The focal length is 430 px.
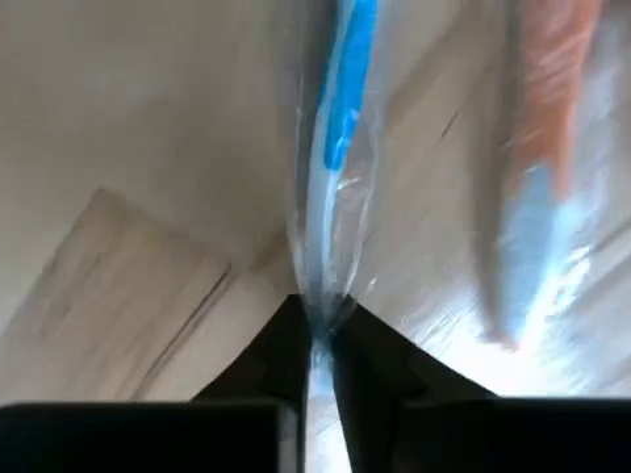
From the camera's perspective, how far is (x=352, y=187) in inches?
3.93

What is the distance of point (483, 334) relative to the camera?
13.6 centimetres

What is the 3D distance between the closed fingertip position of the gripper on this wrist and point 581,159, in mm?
75

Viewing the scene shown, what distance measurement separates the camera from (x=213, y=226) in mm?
97

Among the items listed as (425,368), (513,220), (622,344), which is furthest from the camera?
(622,344)

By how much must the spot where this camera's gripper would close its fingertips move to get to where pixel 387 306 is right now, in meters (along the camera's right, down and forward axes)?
(0.019, 0.001, 0.012)

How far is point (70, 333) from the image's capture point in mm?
103

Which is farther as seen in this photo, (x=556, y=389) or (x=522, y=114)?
(x=556, y=389)

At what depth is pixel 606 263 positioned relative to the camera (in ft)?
0.43

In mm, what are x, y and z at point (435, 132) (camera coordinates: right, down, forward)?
(27, -23, 98)

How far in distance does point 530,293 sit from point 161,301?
106 mm

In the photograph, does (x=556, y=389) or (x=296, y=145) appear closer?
(x=296, y=145)

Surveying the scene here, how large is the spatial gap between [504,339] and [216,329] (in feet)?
0.30

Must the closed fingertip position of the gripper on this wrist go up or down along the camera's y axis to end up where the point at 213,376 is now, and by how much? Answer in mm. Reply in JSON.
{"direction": "down", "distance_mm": 22}

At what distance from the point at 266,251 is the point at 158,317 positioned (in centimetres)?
3.3

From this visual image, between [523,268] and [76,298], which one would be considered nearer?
[76,298]

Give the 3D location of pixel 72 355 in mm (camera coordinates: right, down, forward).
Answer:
(-65, 32, 107)

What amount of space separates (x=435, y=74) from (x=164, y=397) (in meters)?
0.11

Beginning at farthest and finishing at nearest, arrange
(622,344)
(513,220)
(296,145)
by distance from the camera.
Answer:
1. (622,344)
2. (513,220)
3. (296,145)

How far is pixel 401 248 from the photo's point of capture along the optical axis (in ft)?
0.37

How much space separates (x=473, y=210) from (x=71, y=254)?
9.8 cm

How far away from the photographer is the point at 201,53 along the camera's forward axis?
3.09 inches

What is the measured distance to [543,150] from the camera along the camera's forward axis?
107 mm

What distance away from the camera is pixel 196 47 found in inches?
3.06

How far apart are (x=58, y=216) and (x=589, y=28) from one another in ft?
0.39

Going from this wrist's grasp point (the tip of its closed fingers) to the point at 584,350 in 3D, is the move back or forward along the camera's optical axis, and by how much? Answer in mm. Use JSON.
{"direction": "forward", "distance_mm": 42}

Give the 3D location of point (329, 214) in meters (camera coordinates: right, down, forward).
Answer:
(0.003, -0.005, 0.100)
